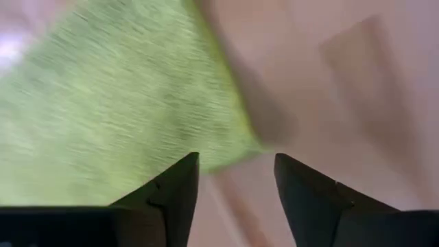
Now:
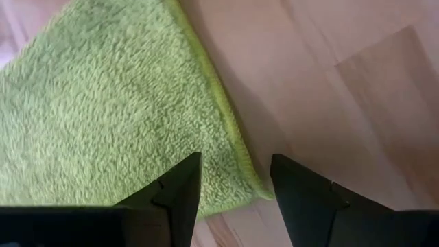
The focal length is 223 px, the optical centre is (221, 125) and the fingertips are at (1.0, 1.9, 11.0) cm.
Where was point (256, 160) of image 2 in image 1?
[253, 121]
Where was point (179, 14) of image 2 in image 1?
[194, 9]
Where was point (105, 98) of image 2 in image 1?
[124, 73]
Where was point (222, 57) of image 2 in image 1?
[226, 42]
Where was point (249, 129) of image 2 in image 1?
[247, 97]
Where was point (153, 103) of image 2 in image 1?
[166, 76]
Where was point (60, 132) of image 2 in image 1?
[81, 104]
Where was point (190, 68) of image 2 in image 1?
[200, 49]
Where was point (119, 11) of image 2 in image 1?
[138, 2]
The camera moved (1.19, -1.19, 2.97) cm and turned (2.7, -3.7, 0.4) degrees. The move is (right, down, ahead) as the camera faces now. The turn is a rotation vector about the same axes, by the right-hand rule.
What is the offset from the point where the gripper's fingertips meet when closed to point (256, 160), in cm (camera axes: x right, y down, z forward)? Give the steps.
In image 1: (253, 121)
Lens distortion: small
Corrected for the turn = (253, 121) rotated by (-2.7, 3.7, -0.4) degrees = (268, 131)
Disparity in y = 131 - 160 = -29 px
Pixels from centre = 131 - 125 = 6 px
Depth = (focal length · move down - pixels from centre · move ahead) / disparity = (223 · (-1.19) - 6 · 2.97) / (-29) = (-265.37 - 17.82) / (-29) = -283.19 / (-29) = 9.8 cm
Right of the camera = (x - centre x) · depth / focal length = (256 - 221) · 9.8 / 223 = 1.5 cm
Down from the camera = (y - centre y) · depth / focal length = (160 - 125) · 9.8 / 223 = 1.5 cm
From the fingertips = (right, down, depth) - fingertips = (1.5, 1.5, 9.8) - (1.0, 1.9, 11.0) = (0.5, -0.4, -1.2) cm
Between the fingers? yes
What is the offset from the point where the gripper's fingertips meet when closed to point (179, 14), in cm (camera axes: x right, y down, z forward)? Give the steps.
In image 1: (194, 9)
Lens distortion: small
Corrected for the turn = (194, 9) rotated by (-2.7, 3.7, -0.4) degrees = (208, 23)
Disparity in x = 208 - 179 = 29 px
Pixels from centre = 208 - 221 = -13 px
Depth = (focal length · move right - pixels from centre · move ahead) / disparity = (223 · 1.19 - (-13) · 2.97) / 29 = (265.37 - (-38.61)) / 29 = 303.98 / 29 = 10.5 cm
Right of the camera = (x - centre x) · depth / focal length = (179 - 221) · 10.5 / 223 = -2.0 cm
Down from the camera = (y - centre y) · depth / focal length = (14 - 125) · 10.5 / 223 = -5.2 cm
From the fingertips = (right, down, depth) - fingertips = (-2.0, -5.2, 10.5) - (1.0, 1.9, 11.0) = (-3.0, -7.1, -0.5) cm
Between the fingers? no
